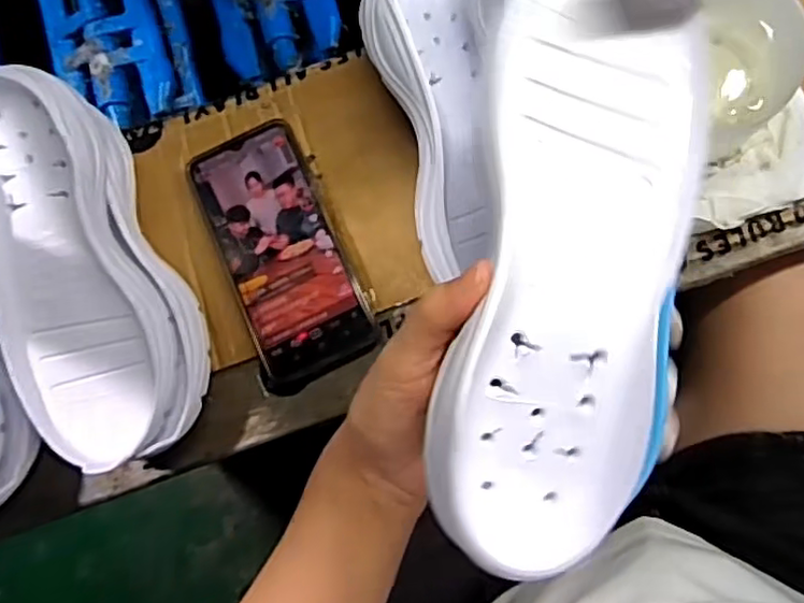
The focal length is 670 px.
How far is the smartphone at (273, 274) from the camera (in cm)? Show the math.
Edges: (229, 140), (328, 371)
Real size parallel to the image plane ≈ 16.7 cm
Apparent size = √((328 - 229)² + (371 - 140)²) = 251 px
Depth = focal length × real size / apparent size = 670 × 16.7 / 251 = 44.6 cm
